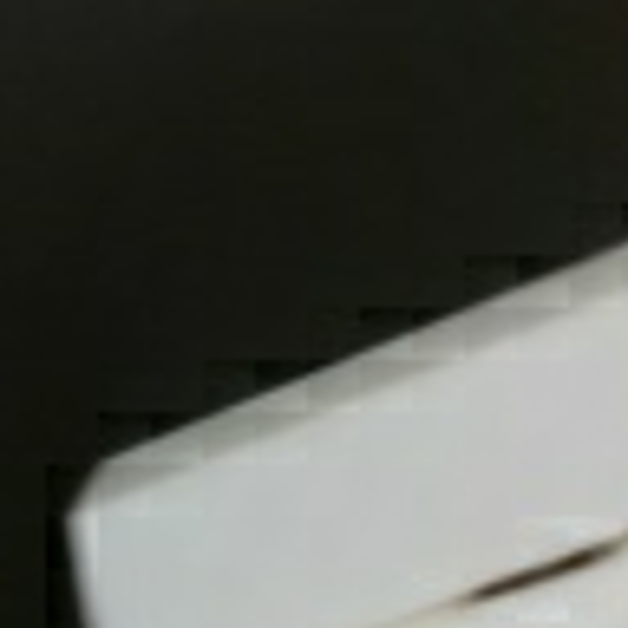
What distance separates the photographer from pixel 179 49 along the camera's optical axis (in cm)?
18.2

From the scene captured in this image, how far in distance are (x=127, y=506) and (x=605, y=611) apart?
0.073 meters

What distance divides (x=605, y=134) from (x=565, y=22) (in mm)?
13

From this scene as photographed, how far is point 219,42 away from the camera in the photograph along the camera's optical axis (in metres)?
0.183

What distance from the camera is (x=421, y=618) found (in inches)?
6.31

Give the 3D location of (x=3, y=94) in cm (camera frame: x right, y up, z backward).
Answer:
(-5.5, 2.2, -18.2)

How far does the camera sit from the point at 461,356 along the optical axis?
0.161 meters

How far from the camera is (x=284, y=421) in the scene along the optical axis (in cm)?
16.4

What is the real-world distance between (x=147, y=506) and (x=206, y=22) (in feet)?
0.170

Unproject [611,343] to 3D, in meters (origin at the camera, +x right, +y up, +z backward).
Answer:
(0.044, -0.003, -0.159)

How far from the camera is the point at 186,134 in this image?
183 millimetres

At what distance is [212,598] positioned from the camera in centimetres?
16.0

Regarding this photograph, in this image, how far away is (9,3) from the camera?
0.181 meters

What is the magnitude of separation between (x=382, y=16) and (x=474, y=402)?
4.6cm

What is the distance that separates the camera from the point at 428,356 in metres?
0.168

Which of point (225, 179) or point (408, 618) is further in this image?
point (225, 179)

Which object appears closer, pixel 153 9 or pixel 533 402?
pixel 533 402

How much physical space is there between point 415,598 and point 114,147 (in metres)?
0.070

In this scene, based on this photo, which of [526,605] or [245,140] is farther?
[245,140]

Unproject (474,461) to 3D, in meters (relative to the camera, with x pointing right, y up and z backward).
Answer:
(0.024, -0.013, -0.159)
